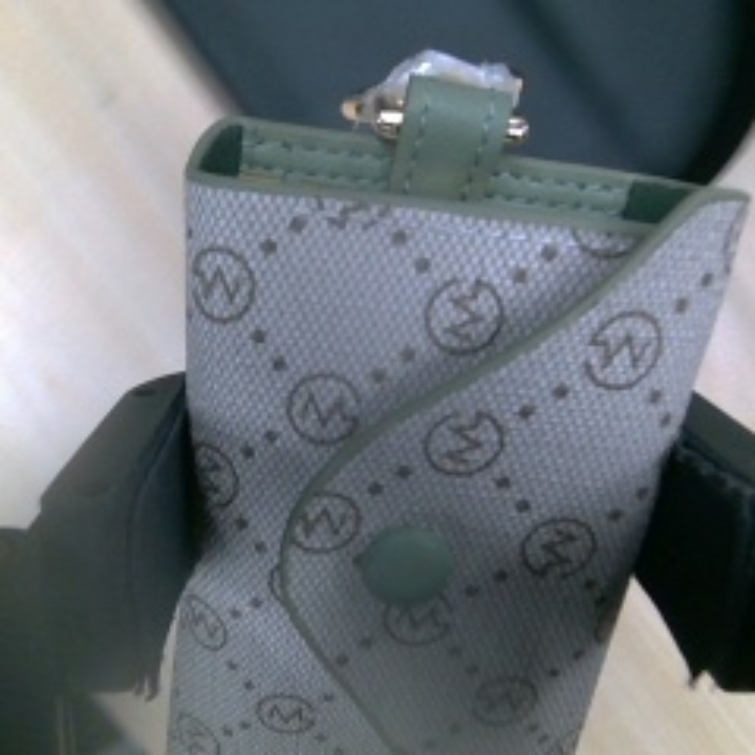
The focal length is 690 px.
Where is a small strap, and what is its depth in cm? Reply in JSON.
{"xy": [454, 130], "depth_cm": 6.8}
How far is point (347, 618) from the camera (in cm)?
7.9
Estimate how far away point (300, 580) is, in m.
0.078
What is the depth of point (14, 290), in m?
0.238
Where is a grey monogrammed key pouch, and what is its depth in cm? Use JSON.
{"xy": [448, 338], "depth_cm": 6.8}
